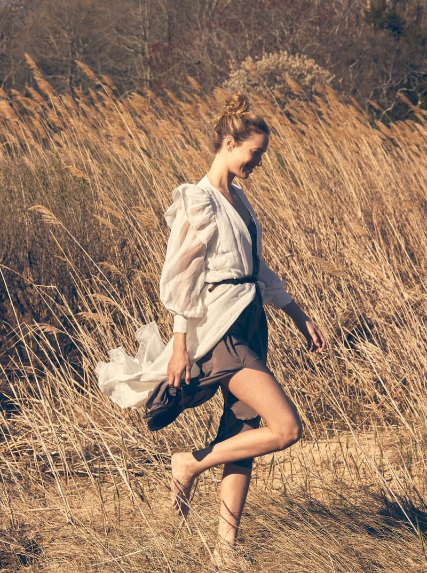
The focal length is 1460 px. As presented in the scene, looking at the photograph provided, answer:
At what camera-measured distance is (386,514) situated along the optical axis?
5320 mm

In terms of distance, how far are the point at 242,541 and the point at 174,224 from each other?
1232mm

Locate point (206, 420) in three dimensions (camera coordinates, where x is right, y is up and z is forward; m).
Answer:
(-0.03, -0.64, 7.02)

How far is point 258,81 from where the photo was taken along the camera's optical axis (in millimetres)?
29156

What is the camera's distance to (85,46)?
44.1 meters

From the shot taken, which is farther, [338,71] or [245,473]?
[338,71]

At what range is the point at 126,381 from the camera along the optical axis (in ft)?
15.5

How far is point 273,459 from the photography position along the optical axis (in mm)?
6187

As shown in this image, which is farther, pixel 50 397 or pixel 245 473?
pixel 50 397

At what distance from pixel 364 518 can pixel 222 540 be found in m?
0.68

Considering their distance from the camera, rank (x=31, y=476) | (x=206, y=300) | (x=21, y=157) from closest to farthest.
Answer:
1. (x=206, y=300)
2. (x=31, y=476)
3. (x=21, y=157)

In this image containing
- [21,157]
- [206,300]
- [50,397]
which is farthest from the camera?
[21,157]

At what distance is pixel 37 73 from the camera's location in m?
11.4

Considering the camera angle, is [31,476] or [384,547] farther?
[31,476]

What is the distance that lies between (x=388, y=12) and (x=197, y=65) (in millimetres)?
5828

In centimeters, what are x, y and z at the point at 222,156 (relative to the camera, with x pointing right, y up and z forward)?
(3, 42, 466)

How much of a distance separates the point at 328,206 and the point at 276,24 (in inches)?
1129

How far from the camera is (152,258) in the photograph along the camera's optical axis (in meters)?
8.56

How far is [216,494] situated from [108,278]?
10.4ft

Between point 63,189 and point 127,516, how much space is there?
4740 millimetres

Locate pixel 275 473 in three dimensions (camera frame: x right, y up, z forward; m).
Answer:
(0.28, -0.85, 6.60)

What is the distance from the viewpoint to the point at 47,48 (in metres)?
45.5

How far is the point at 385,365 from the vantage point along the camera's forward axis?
7.23 metres
